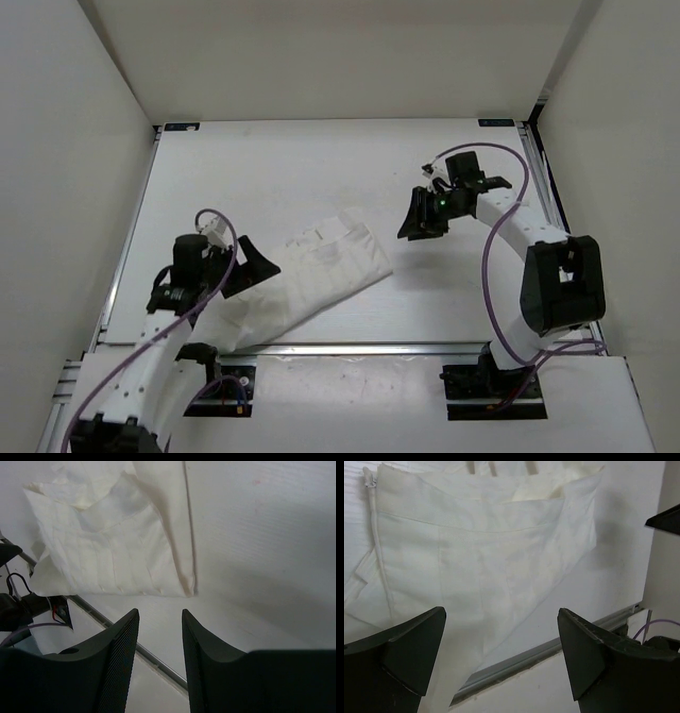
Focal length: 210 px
The distance separating the spot at 106,652 and the clothing at pixel 105,550 is roughly 23.4 cm.
The spot at 310,556 and the spot at 103,560 sit about 24.8 cm from each other.
Out of the clothing at pixel 105,550 and the spot at 83,596, closest to the camera is the clothing at pixel 105,550.
In the depth comparison of the spot at 310,556 and the spot at 103,560, the closer one is the spot at 310,556.
Along the camera's viewing axis, the spot at 79,560 is 32.9 cm out.
